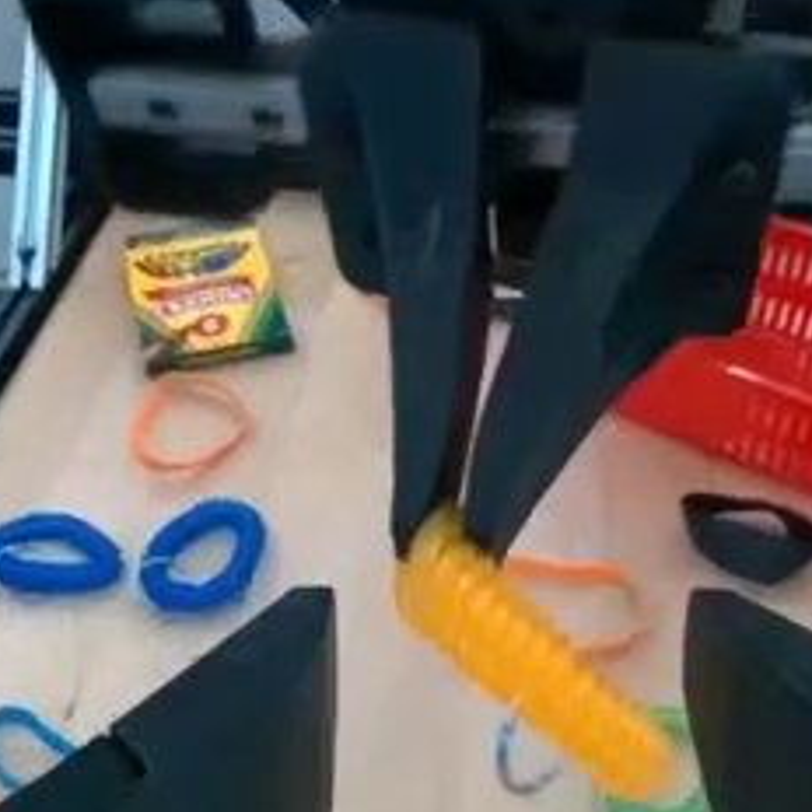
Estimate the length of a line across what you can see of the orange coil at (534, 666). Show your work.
True size ≈ 1.1 cm
Opposite edges: (503, 697), (566, 636)
Size in pixels = √((566 − 503)² + (697 − 636)²) = 88 px
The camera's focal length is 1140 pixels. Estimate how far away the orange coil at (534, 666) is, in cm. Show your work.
Depth = focal length × true size ÷ size in pixels = 1140 × 1.1 ÷ 88 = 14.2 cm
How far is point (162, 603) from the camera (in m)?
0.437
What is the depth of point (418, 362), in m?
0.159
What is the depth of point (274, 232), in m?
0.630
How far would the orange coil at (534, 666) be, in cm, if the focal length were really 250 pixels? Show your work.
Depth = focal length × true size ÷ size in pixels = 250 × 1.1 ÷ 88 = 3.1 cm
